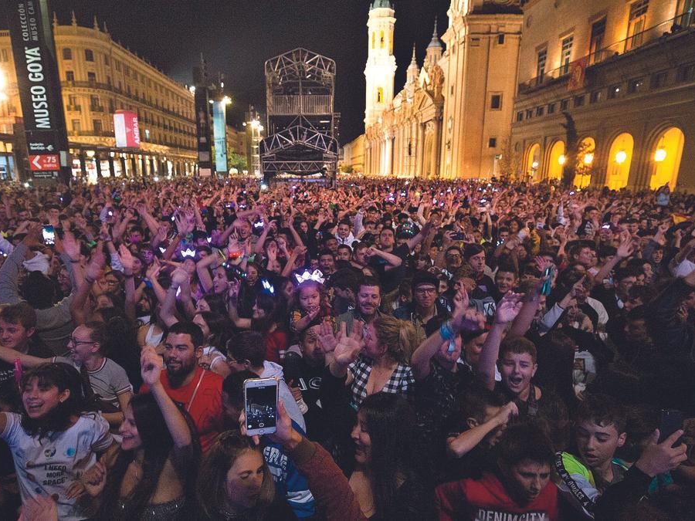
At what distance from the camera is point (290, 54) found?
24.9 metres

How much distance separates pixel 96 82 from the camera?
170 feet

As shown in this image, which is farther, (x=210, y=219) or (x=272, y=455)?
(x=210, y=219)

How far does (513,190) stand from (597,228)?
43.8 ft

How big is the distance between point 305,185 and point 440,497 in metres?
21.3

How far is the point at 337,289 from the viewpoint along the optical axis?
495 centimetres

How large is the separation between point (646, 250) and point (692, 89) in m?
21.5

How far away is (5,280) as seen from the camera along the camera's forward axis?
447 centimetres

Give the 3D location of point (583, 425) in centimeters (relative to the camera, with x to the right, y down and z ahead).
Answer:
(154, 110, 284)

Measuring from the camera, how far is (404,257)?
278 inches

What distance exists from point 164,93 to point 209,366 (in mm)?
84246

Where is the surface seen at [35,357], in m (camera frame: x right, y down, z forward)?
(-2.68, 0.83, 3.13)

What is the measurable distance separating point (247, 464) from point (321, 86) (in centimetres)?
2652

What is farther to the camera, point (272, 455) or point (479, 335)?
point (479, 335)

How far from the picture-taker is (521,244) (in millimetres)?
8162

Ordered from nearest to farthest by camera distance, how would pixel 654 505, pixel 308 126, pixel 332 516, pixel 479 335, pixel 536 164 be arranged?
pixel 332 516
pixel 654 505
pixel 479 335
pixel 308 126
pixel 536 164

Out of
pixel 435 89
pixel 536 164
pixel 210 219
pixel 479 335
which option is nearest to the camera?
pixel 479 335

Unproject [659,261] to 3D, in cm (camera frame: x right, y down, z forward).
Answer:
(547, 1, 775)

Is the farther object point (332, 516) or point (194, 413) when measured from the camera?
point (194, 413)

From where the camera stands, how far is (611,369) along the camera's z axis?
4.05m

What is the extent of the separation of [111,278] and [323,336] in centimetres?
356

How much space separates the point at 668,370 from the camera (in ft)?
12.6

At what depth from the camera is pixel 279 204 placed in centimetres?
1366
